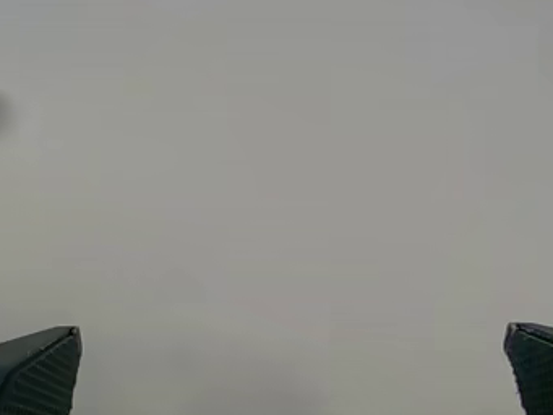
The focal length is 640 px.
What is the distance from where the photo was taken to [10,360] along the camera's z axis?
76mm

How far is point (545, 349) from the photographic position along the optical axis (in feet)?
0.303

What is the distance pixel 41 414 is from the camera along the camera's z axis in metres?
0.080

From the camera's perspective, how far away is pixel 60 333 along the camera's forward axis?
93mm
